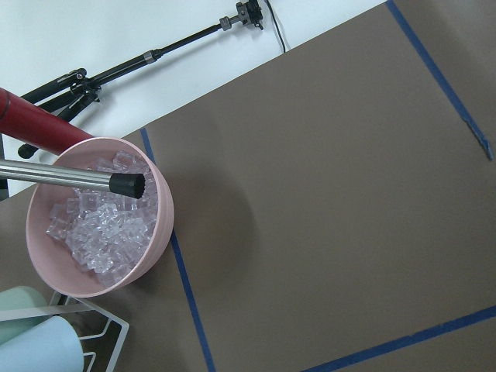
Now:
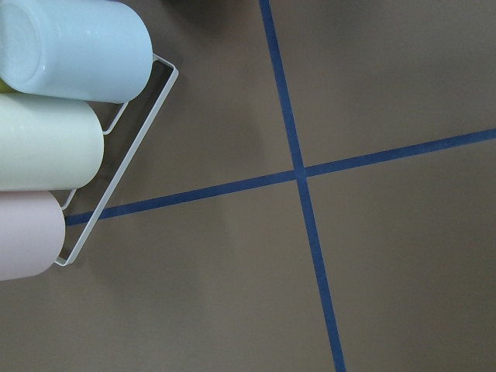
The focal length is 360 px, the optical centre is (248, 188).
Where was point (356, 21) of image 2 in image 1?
[244, 270]
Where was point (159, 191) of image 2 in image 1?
out of view
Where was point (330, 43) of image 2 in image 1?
[228, 290]
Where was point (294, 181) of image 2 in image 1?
out of view
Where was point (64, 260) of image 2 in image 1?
out of view
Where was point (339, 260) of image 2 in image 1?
out of view
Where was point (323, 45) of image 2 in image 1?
[224, 292]
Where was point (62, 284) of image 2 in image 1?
out of view
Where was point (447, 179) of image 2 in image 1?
out of view
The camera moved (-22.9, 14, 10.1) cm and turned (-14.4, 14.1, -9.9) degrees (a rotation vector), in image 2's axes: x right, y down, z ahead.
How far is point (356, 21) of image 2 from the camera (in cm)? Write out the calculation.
In image 1: (244, 270)
Lens distortion: small
Without the rotation = (244, 270) rotated by (14.4, -14.1, 9.9) degrees = (148, 170)
Shift in x = 148 - 356 = -208 px
Pixels from centre = 148 - 248 = -100 px
Depth = (focal length × move right - pixels from centre × move ahead) / shift = (360 × (-22.9) - (-100) × 10.1) / (-208) = (-8244 - (-1010)) / (-208) = -7234 / (-208) = 34.8 cm
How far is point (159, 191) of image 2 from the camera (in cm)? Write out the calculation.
In image 1: out of view, so can't triangulate
Estimated depth ≈ 35.8 cm
